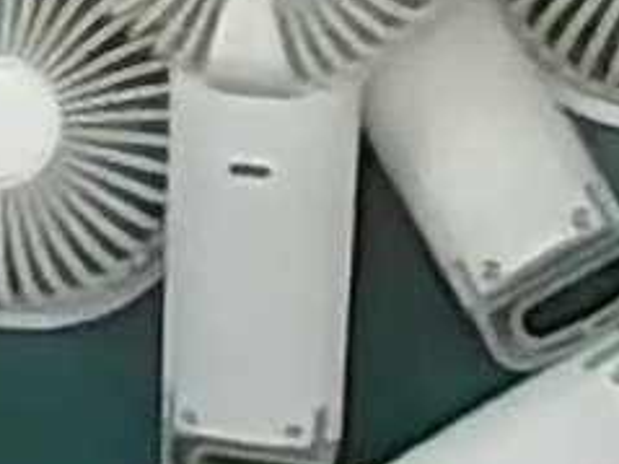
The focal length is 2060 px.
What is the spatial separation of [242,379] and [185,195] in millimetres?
42

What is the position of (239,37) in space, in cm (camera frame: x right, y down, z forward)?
(-1.4, -3.9, 41.6)

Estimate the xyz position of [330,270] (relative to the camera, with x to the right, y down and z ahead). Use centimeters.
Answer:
(0.4, 0.8, 44.7)

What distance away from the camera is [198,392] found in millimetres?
460

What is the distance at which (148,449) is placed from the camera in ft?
1.575

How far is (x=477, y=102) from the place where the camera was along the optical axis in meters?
0.451

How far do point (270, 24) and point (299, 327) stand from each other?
0.072 meters

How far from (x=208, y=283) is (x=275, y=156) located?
3.7 centimetres

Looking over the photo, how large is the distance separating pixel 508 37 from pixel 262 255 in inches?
2.89

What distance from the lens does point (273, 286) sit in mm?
444

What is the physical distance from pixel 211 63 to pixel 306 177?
0.034 m

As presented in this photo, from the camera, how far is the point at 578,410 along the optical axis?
0.452 m

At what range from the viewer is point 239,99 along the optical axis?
42.7 cm

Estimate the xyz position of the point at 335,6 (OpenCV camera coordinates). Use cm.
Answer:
(0.5, -4.5, 41.1)

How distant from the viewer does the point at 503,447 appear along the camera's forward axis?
1.485 feet

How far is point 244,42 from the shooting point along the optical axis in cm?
41.6

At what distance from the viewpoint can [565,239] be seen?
0.451 metres
